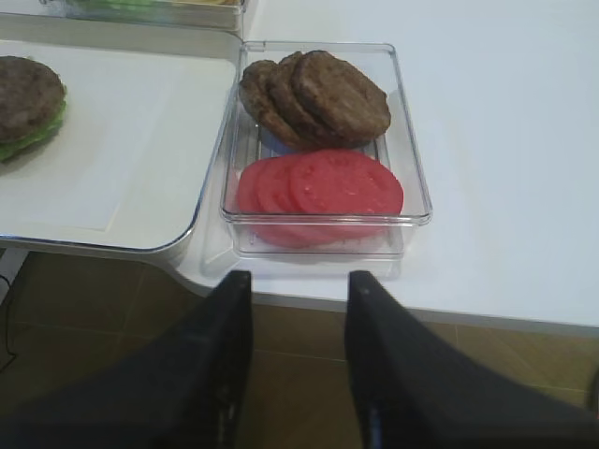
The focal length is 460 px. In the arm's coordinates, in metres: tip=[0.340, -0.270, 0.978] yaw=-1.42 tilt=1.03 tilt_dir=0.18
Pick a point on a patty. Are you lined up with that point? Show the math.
Patty: at (32, 91)
Going straight down, the gripper lands at: (311, 435)
Offset right in the picture: about -0.212 m
Offset up in the picture: about 0.236 m
Picture right, in the arm's axes = (cos(yaw), sin(yaw)) = (cos(-1.42), sin(-1.42)) = (0.150, -0.989)
Picture up, in the arm's axes = (-sin(yaw), cos(yaw)) = (0.989, 0.150)
Move = offset right * picture right + offset up * picture up = -0.212 * (0.150, -0.989) + 0.236 * (0.989, 0.150) = (0.202, 0.245) m
Goal = tip + move = (0.340, -0.270) + (0.202, 0.245) = (0.542, -0.025) m
Distance to move = sqrt(0.202^2 + 0.245^2) = 0.318 m
Lined up (within 0.02 m)? 0.318 >= 0.02, so no
